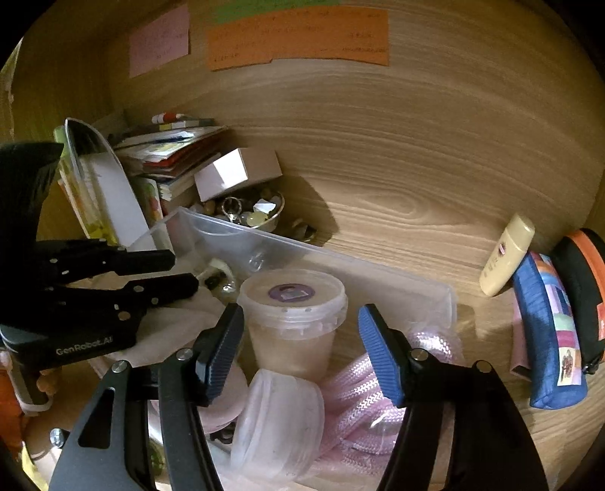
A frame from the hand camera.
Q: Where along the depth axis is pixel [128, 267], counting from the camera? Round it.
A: 15 centimetres.
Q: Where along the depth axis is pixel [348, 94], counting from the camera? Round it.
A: 19 centimetres.
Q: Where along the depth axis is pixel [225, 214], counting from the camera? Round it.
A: 23 centimetres.
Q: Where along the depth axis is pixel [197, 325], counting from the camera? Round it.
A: 13 centimetres.
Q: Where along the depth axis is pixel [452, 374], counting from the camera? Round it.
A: 6 centimetres.
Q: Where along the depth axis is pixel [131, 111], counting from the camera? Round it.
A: 27 centimetres.
